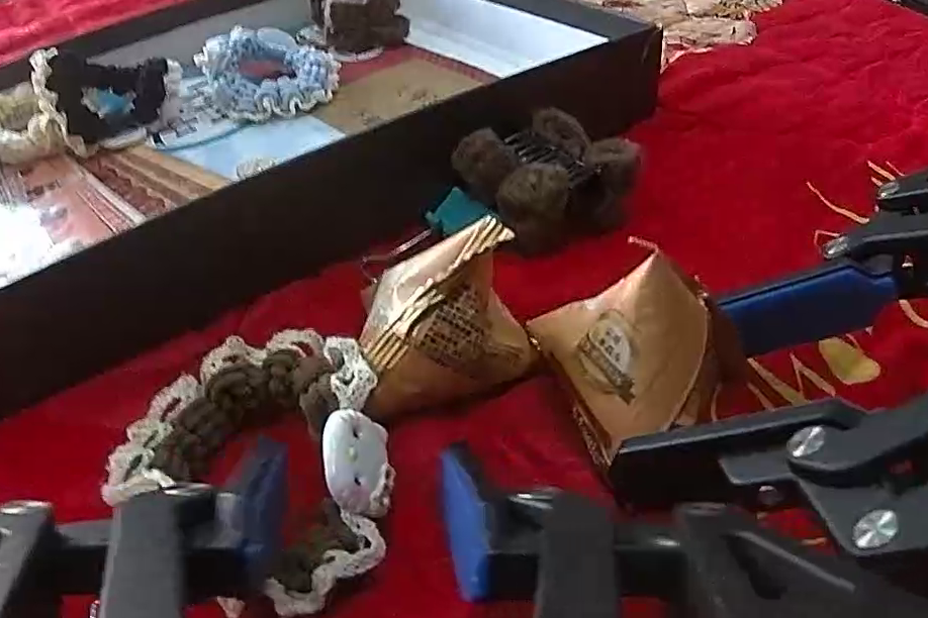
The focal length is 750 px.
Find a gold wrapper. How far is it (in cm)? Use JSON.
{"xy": [441, 338], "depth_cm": 17.5}
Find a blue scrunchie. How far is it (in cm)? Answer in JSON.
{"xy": [250, 97], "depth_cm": 32.2}
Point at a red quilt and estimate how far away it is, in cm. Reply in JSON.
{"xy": [772, 142], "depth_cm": 28.0}
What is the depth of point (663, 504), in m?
0.145
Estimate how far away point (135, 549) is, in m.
0.085
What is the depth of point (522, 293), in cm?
22.2
